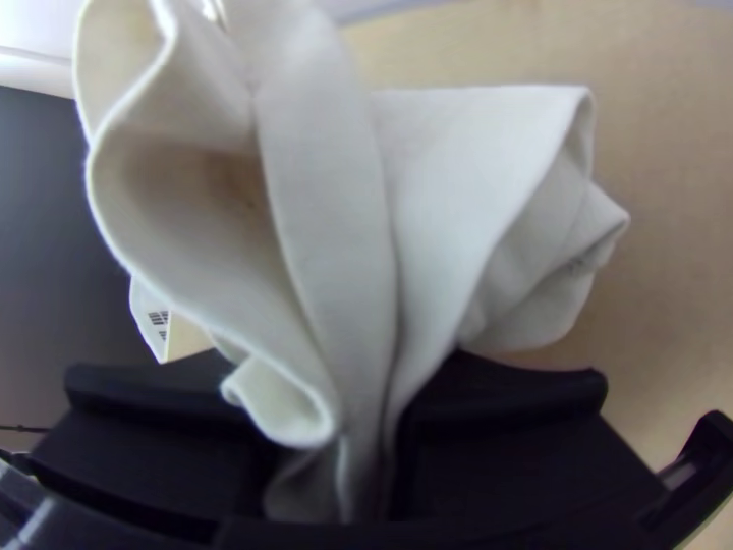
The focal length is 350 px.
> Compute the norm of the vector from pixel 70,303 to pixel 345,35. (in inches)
55.5 inches
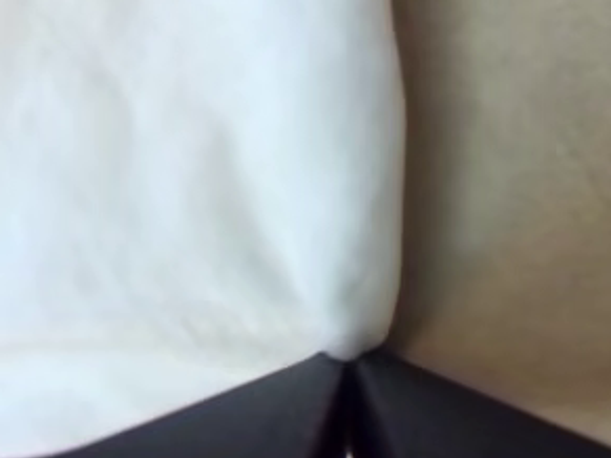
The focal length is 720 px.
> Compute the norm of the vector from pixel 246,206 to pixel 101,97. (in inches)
1.3 inches
